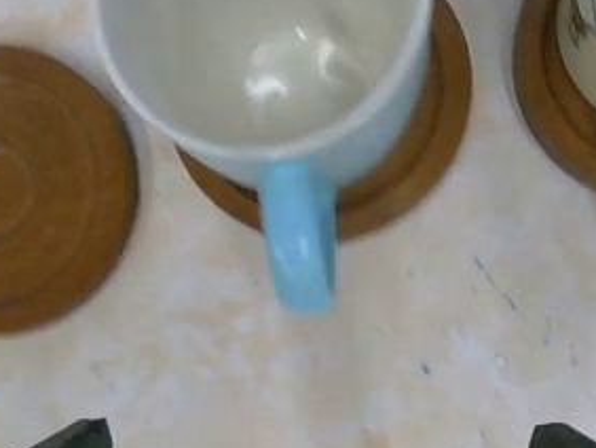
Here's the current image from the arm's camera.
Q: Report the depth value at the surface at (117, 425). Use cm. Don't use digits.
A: thirty centimetres
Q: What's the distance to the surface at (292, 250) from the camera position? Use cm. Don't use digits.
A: twenty centimetres
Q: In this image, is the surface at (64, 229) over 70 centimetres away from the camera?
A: no
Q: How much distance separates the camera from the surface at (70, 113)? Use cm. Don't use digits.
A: thirty-one centimetres
